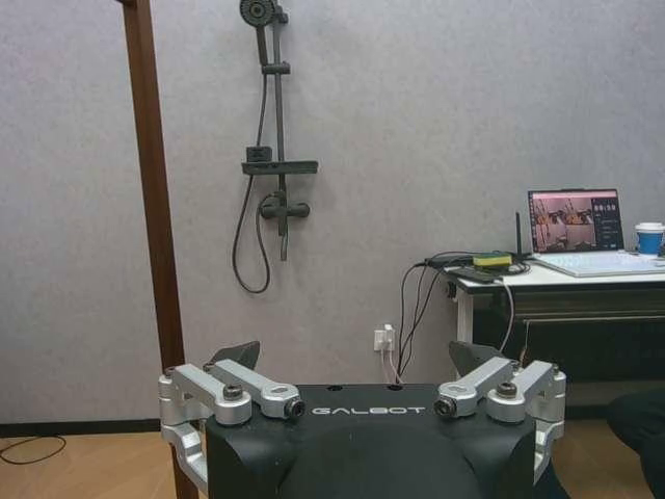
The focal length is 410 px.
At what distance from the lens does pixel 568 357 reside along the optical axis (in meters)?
1.256

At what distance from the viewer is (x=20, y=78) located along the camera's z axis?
5.101ft

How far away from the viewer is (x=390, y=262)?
1657mm

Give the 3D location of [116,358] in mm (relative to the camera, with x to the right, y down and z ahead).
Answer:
(-919, 437, 1717)

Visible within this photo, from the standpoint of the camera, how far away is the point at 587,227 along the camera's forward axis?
1.444m

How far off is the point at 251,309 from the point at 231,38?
105.0 cm

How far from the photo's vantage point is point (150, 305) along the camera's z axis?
65.25 inches

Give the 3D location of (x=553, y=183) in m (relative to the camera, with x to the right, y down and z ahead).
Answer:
(0.869, -0.283, 1.609)

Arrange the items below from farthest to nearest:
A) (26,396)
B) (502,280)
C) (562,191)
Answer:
(26,396), (562,191), (502,280)

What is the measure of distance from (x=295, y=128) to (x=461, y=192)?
2.294 ft

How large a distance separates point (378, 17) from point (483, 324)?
1.193 m

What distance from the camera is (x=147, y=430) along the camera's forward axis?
1.763 metres

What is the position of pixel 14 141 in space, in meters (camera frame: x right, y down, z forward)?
(-1.258, -0.444, 1.592)

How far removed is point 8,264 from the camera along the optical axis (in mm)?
1664

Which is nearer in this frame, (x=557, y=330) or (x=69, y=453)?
(x=557, y=330)

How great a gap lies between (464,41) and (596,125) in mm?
611

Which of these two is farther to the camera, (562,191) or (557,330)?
(562,191)

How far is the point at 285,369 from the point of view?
1.724 metres

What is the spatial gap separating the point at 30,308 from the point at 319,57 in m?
1.559

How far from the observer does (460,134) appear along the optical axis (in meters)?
1.581

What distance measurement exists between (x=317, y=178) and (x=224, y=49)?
593 millimetres

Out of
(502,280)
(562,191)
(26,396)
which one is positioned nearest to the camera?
(502,280)
